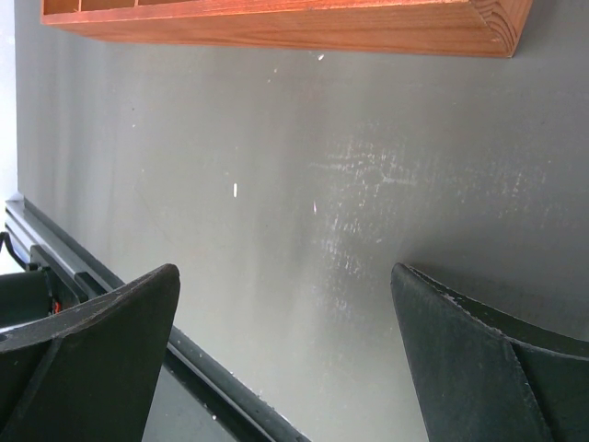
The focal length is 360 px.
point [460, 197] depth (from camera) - 5.3 in
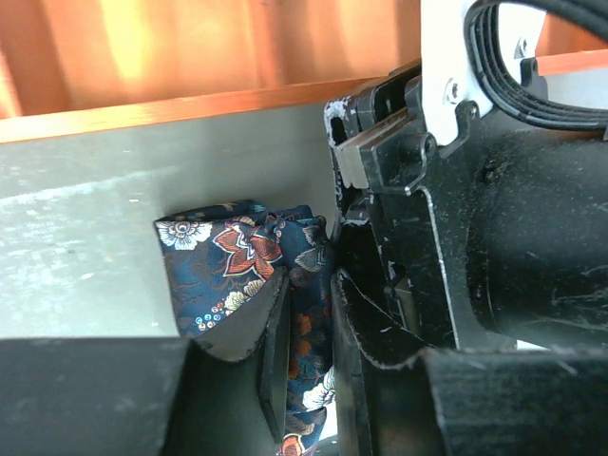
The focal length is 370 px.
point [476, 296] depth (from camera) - 3.4 in
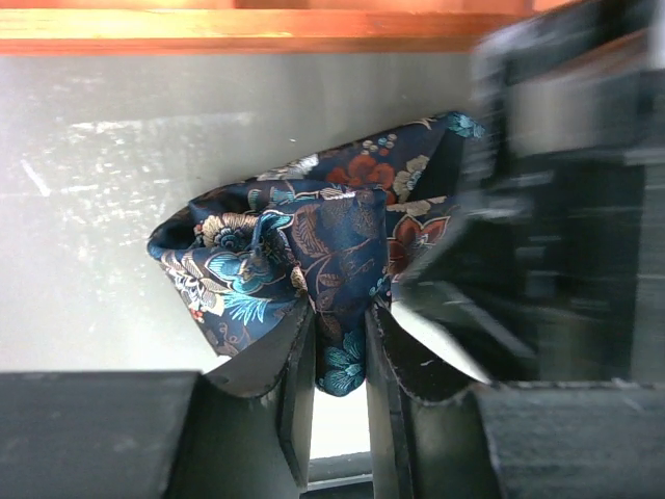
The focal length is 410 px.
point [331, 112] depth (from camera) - 6.4 in
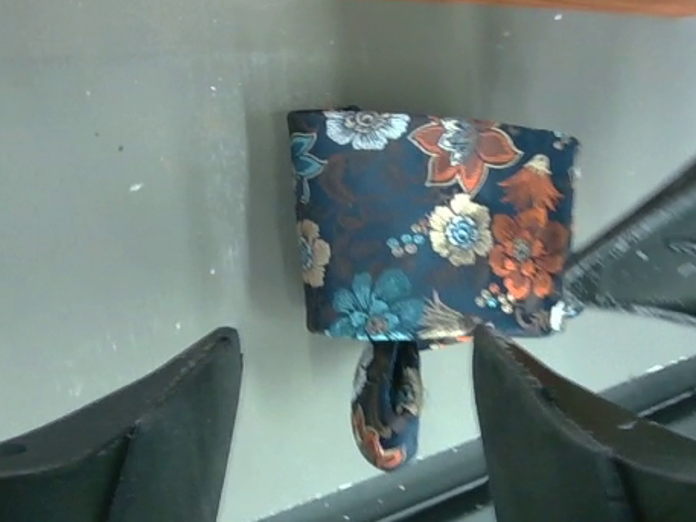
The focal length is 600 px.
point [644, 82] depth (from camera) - 11.6 in
